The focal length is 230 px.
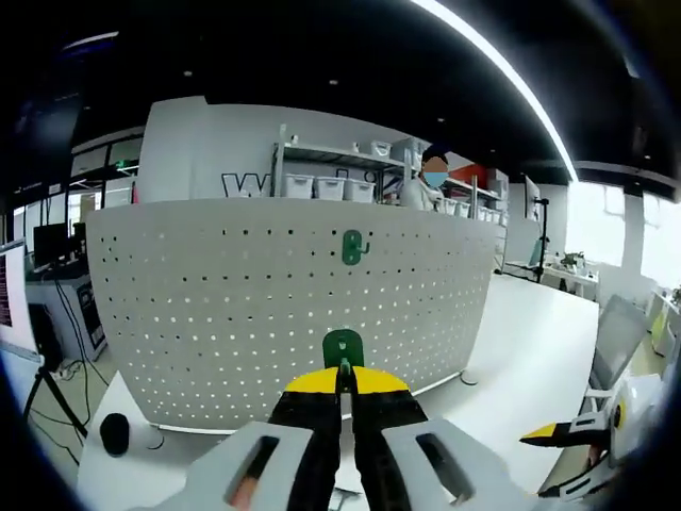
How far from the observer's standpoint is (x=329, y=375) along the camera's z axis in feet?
0.323

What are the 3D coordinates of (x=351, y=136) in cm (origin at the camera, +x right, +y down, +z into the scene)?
(12.6, -172.0, 275.6)

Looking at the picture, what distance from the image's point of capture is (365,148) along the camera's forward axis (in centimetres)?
287.7

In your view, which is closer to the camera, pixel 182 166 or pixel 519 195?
pixel 182 166

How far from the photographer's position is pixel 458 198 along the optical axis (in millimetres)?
3707

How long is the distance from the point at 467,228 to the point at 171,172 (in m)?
2.818

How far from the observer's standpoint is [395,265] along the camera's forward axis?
12.29 inches

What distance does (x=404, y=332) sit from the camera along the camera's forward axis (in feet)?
1.144

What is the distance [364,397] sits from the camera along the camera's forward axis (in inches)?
2.96

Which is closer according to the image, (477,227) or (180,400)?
(180,400)

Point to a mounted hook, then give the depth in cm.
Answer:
(352,248), 28.1 cm

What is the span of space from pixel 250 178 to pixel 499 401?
280.3cm

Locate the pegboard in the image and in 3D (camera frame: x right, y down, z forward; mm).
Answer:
[213, 309], at (-153, 56, 232)

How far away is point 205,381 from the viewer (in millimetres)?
241

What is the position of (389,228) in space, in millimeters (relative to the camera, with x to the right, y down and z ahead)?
(64, -45, 297)

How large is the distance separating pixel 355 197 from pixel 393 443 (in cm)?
247.1

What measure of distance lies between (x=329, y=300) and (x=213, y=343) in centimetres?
16.3

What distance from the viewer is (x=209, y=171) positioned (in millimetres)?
2123

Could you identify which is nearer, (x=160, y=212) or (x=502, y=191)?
(x=160, y=212)
